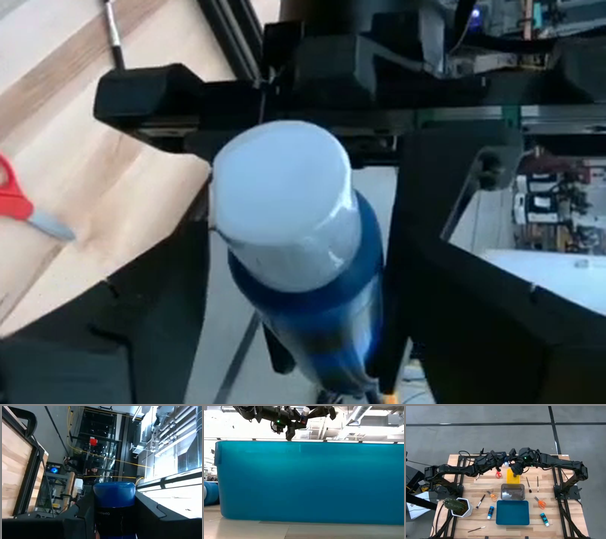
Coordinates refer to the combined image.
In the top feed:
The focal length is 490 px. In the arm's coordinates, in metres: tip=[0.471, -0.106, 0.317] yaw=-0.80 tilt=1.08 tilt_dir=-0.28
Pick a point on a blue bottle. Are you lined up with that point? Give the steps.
Blue bottle: pixel (305, 246)
Where the gripper would land if it went straight down: (303, 241)
Gap right in the picture: about -0.021 m
Gap up in the picture: about 0.000 m
Picture right, in the arm's axes = (cos(yaw), sin(yaw)) = (cos(-0.80), sin(-0.80)) = (0.697, -0.717)
Picture up, in the arm's axes = (-sin(yaw), cos(yaw)) = (0.717, 0.697)
Move = gap right * picture right + gap up * picture up = -0.021 * (0.697, -0.717) + 0.000 * (0.717, 0.697) = (-0.015, 0.015) m
New position = tip + move = (0.471, -0.106) + (-0.015, 0.015) = (0.456, -0.091) m
Length of the move = sqrt((-0.015)^2 + 0.015^2) = 0.021 m
Lined up (within 0.02 m)? 0.021 >= 0.02, so no
